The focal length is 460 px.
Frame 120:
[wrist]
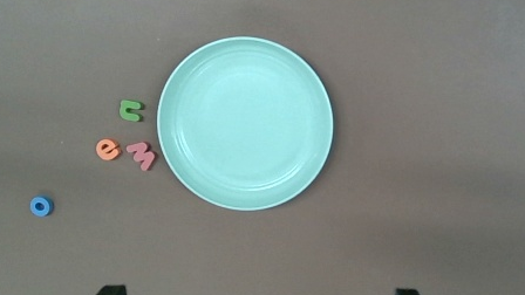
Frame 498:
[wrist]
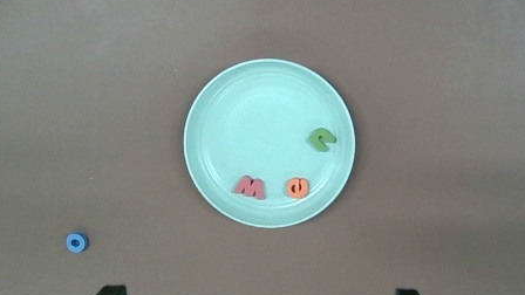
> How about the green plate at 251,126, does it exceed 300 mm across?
No
